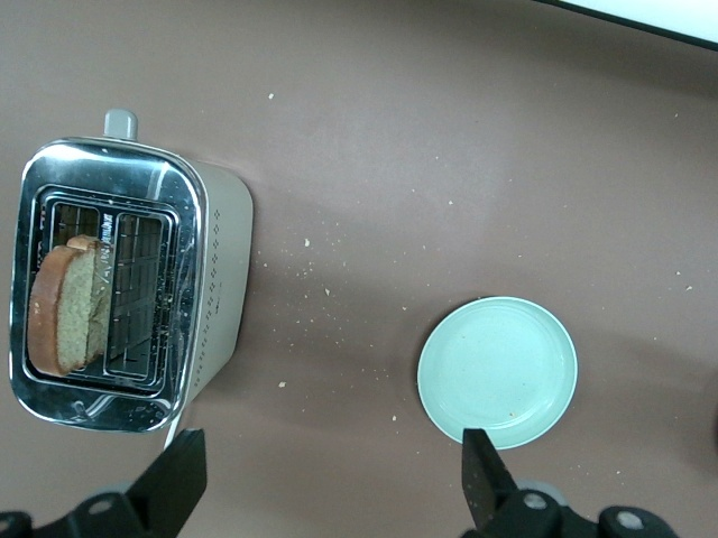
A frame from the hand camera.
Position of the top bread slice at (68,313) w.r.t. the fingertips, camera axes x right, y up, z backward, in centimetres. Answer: (-20.8, 3.3, -15.7)
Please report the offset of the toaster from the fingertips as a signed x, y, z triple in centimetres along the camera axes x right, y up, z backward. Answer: (-14.4, 10.9, -18.4)
